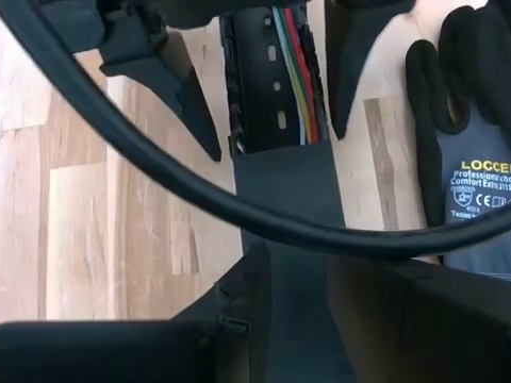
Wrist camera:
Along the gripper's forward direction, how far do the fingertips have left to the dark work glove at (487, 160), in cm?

About 9.5 centimetres, forward only.

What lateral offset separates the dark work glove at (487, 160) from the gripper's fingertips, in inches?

About 4.6 inches to the right, I think.

